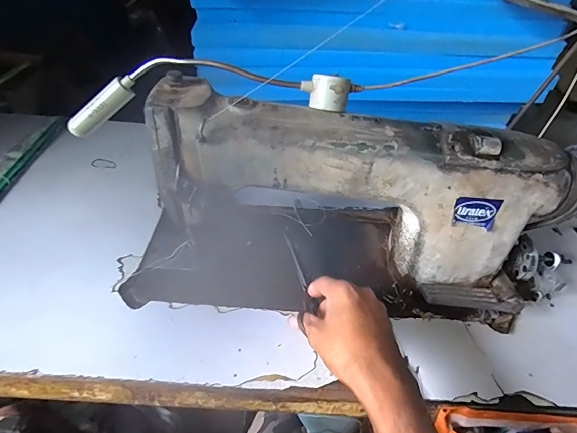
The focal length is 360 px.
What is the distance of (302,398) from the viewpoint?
0.383m

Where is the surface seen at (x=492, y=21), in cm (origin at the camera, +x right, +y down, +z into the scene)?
(36.0, -34.5, 63.2)

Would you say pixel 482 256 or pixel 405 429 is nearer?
pixel 405 429

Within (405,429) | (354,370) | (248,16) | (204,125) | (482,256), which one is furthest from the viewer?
(248,16)

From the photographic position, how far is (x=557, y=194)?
0.372 m

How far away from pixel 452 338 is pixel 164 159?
0.394m

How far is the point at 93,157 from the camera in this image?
2.110ft

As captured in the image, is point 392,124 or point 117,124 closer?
point 392,124

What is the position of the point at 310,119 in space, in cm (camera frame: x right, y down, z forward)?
(2.2, -9.5, 34.9)

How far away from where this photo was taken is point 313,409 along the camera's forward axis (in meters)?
0.389

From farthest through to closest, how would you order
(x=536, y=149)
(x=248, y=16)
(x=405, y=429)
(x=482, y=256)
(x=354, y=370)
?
(x=248, y=16)
(x=482, y=256)
(x=536, y=149)
(x=354, y=370)
(x=405, y=429)

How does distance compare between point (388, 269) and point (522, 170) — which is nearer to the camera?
point (522, 170)

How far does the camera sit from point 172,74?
1.128 feet

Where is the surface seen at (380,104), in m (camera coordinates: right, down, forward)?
(0.180, -0.219, 0.698)

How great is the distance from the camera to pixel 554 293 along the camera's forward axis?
48.9 cm

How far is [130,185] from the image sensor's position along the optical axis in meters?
0.622

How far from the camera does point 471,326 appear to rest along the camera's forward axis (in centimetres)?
45.0

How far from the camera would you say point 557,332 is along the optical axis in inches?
17.88

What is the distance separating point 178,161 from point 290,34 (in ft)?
1.400

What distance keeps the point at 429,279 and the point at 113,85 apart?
429 mm

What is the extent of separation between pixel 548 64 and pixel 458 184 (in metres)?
0.497

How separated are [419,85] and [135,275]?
1.936 feet

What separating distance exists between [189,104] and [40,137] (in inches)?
20.23
